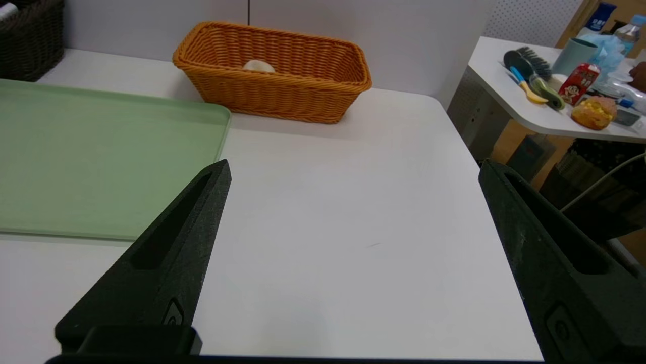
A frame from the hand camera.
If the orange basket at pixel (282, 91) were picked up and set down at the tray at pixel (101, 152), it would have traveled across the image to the left.
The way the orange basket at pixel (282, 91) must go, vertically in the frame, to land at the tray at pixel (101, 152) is down.
